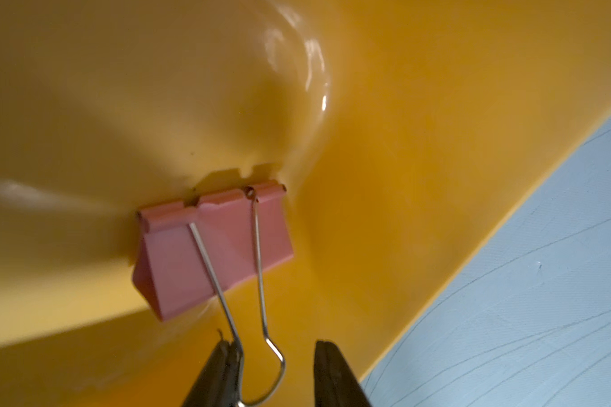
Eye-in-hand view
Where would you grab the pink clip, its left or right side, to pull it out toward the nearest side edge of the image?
left

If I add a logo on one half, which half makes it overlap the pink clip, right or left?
left

